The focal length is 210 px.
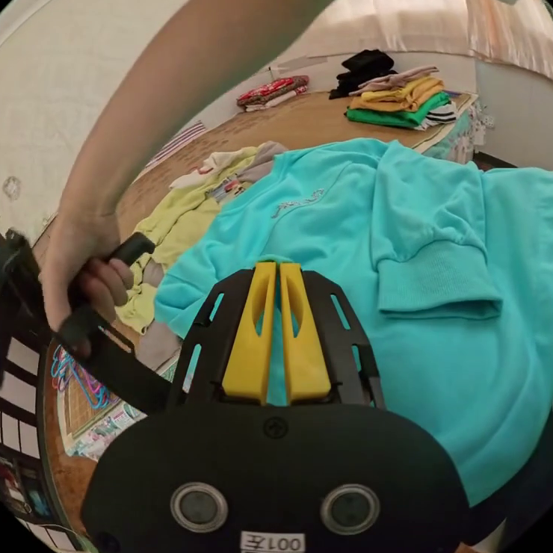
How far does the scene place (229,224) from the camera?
37.1 cm

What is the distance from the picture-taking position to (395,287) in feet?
0.529

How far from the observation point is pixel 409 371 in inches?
4.81

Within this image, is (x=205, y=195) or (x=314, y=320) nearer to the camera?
(x=314, y=320)

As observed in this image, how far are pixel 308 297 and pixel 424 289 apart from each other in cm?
11.3

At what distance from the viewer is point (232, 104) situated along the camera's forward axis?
5.584 feet

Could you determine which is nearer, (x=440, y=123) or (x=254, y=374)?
(x=254, y=374)

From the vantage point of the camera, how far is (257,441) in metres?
0.045

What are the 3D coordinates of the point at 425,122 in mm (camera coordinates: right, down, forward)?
(505, -512, 477)

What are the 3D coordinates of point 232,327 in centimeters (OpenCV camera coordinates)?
(-1.8, 2.1, 8.3)

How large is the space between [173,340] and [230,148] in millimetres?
1021

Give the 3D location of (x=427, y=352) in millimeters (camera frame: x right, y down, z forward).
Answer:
(108, 56, 122)

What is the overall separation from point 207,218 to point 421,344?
52.1 cm

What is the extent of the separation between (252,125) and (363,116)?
85.4 centimetres

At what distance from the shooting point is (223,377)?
6.7cm

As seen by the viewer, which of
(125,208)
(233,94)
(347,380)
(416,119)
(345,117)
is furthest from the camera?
(233,94)

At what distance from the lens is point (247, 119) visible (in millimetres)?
1429

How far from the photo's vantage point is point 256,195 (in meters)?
0.385

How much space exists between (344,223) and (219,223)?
23.7 cm

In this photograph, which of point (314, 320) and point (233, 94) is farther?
point (233, 94)

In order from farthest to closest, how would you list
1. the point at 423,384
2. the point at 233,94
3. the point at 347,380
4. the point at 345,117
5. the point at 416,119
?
1. the point at 233,94
2. the point at 345,117
3. the point at 416,119
4. the point at 423,384
5. the point at 347,380

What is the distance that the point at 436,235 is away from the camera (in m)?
0.154

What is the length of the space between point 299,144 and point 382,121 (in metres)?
0.324
